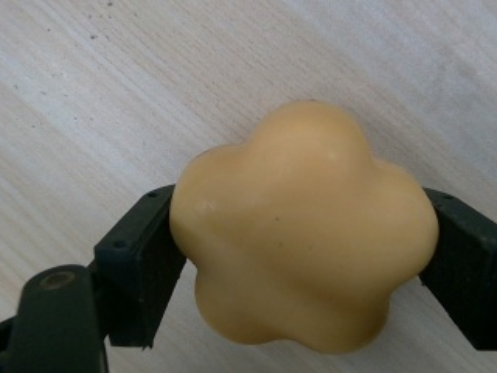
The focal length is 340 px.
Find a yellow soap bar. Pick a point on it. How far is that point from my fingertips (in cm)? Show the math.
Where the fingertips would meet: at (291, 205), depth ≈ 11.2 cm
Yellow soap bar: at (303, 219), depth ≈ 6.6 cm
Ahead = object depth − fingertip depth = 6.6 − 11.2 = -4.6 cm
Right of the fingertips ≈ -0.1 cm
Down from the fingertips ≈ 0.0 cm
Straight-line distance = √(ahead² + right² + down²) = √((-4.6)² + (-0.1)² + 0.0²) = 4.6 cm
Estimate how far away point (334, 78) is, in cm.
10.5
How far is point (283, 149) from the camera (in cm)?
6.7
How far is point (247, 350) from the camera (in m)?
0.12
